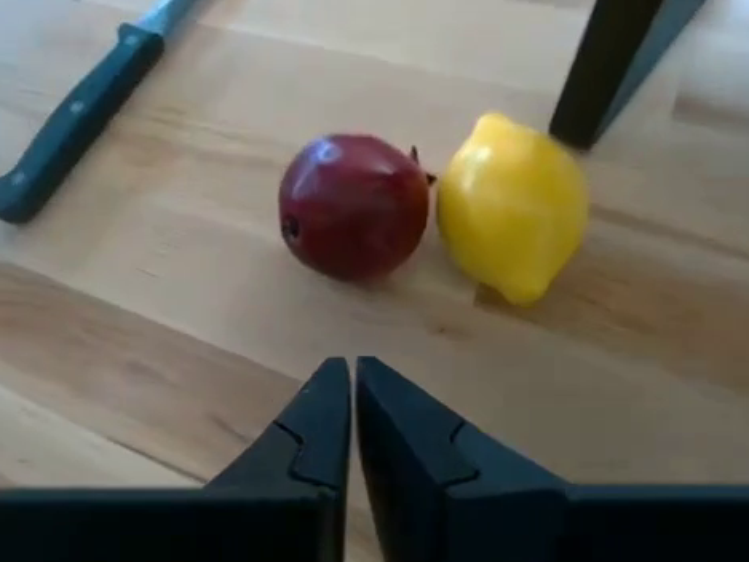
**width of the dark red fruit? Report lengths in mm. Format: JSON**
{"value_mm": 47}

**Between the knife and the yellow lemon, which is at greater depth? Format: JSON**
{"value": "knife"}

